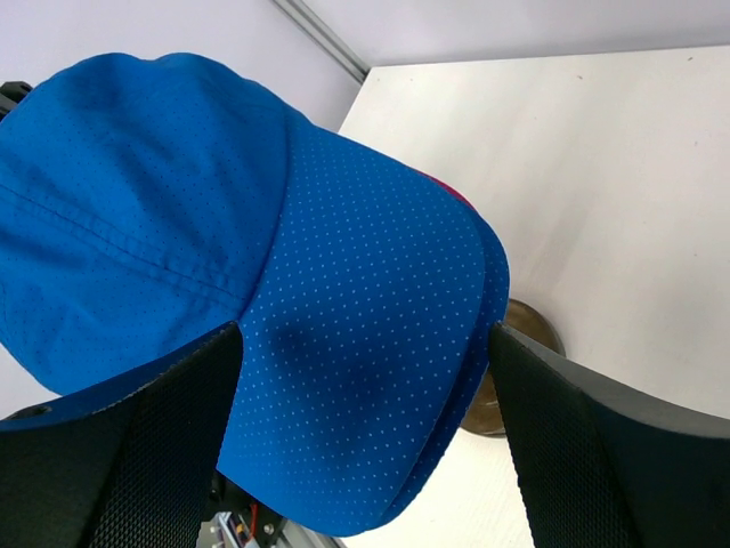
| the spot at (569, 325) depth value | 19in |
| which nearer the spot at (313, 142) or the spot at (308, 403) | The spot at (308, 403) |
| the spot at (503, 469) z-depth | 18in |
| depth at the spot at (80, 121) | 7in |
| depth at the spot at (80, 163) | 7in |
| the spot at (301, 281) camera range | 7in |
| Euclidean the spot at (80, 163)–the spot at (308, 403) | 5in |
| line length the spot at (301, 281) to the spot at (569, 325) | 15in |
